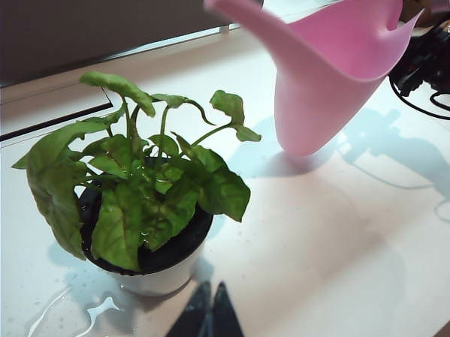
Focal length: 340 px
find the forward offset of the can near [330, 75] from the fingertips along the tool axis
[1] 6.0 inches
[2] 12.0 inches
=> 2
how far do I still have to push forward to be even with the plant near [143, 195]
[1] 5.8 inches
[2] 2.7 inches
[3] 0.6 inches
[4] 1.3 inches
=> 1
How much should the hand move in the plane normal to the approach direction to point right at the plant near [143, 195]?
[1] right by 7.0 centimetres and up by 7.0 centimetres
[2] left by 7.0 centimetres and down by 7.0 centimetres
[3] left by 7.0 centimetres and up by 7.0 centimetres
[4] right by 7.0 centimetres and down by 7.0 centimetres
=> 2
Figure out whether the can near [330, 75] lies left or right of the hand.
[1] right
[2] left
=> 1
